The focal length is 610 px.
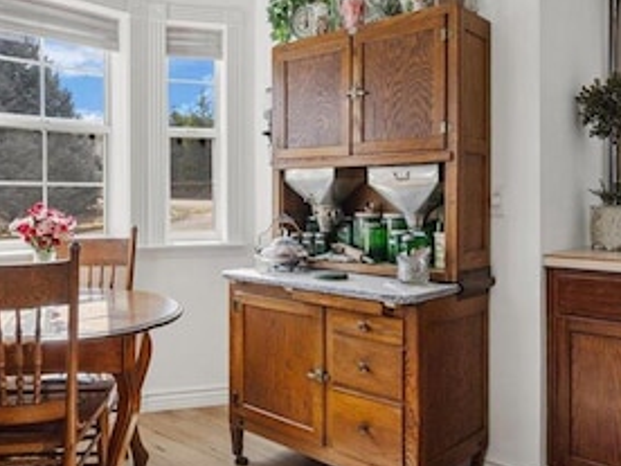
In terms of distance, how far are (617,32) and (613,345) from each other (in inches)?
65.3

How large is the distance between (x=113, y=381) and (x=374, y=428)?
992mm

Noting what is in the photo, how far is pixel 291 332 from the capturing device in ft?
8.58

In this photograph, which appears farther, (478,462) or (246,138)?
(246,138)

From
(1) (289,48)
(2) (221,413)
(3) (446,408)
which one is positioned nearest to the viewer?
(3) (446,408)

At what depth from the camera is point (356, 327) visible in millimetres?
2385

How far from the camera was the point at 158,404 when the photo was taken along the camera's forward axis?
11.6ft

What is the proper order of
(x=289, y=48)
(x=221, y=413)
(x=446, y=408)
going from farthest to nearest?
(x=221, y=413) > (x=289, y=48) > (x=446, y=408)

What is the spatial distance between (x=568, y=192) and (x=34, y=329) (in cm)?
223

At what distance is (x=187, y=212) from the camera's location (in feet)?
12.1

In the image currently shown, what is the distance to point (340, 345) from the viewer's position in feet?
8.02

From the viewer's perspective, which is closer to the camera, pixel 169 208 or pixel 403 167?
pixel 403 167

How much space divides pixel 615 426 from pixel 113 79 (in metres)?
2.98

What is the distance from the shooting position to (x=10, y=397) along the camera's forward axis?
197cm

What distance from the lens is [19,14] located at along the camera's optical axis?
3.01m

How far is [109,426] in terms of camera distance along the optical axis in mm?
2095

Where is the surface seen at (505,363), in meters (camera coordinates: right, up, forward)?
(0.82, -0.55, 2.68)

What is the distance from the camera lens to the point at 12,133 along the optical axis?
122 inches

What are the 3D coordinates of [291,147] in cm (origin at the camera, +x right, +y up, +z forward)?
(-10, 43, 301)

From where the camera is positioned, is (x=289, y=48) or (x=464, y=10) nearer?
(x=464, y=10)

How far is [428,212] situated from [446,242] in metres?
0.27

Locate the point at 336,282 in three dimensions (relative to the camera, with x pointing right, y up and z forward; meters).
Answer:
(0.10, -0.19, 2.50)

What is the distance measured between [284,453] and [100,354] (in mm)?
1319
